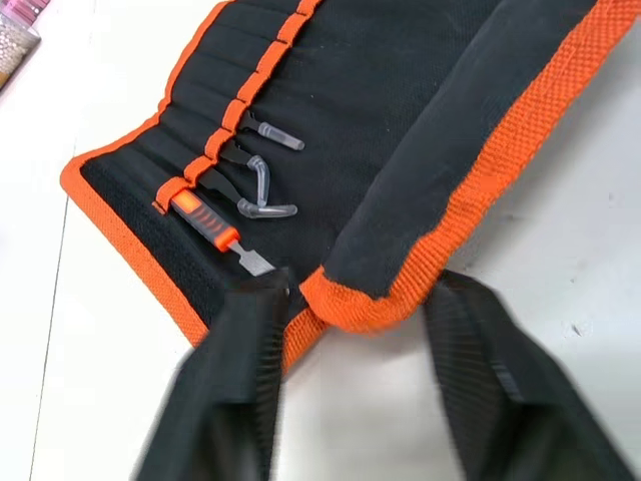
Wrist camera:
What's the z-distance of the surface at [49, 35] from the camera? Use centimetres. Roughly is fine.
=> ~35 cm
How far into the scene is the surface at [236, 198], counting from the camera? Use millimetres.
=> ~153 mm
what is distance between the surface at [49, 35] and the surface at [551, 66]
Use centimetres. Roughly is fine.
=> ~42 cm
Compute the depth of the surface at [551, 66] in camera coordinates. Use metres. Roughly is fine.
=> ~0.09 m
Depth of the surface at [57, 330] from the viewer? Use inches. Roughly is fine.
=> ~7 in
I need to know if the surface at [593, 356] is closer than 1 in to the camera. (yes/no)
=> no
